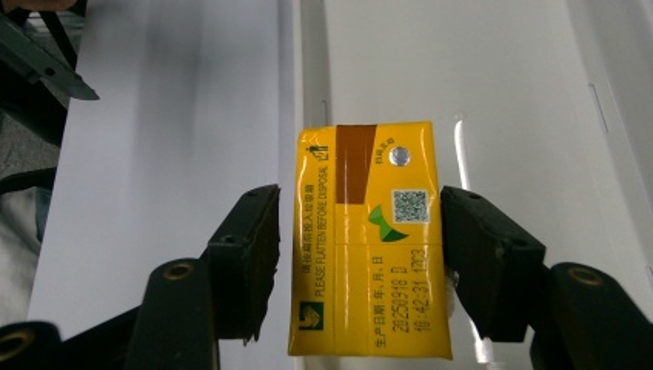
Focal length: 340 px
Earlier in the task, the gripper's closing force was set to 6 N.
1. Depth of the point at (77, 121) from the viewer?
23.2 cm
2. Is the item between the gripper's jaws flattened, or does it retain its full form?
The item retains its full form and has not been flattened.
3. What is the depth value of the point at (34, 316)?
19.4 cm
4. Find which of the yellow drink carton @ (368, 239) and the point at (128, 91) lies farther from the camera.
the point at (128, 91)
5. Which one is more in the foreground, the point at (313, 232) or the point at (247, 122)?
the point at (313, 232)
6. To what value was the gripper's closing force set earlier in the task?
The gripper's closing force was set to 6 N.
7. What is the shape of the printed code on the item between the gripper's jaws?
The printed code is square.
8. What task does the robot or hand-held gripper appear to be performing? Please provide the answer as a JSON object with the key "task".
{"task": "grasping or handling an object over a tray with the gripper"}
